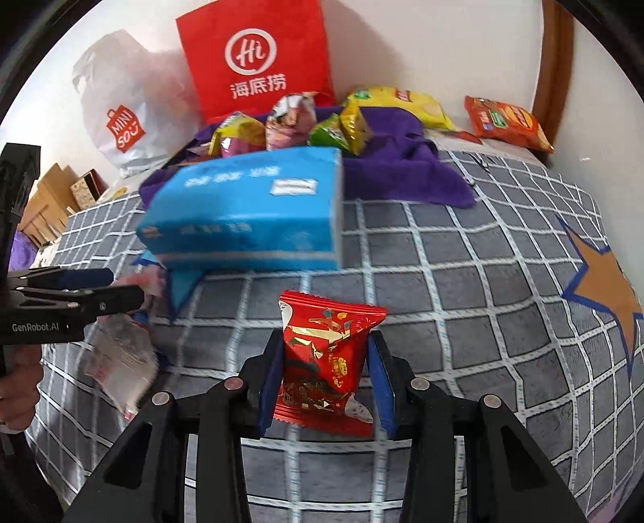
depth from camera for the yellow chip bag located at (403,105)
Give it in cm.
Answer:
approximately 32.0 cm
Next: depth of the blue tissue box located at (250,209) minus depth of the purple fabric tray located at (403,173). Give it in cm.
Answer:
approximately -5.8 cm
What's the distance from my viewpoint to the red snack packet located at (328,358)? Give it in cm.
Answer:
approximately 9.9 cm
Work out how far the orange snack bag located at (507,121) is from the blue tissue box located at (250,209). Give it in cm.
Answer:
approximately 48.0 cm
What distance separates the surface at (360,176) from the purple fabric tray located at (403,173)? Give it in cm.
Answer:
approximately 3.7 cm
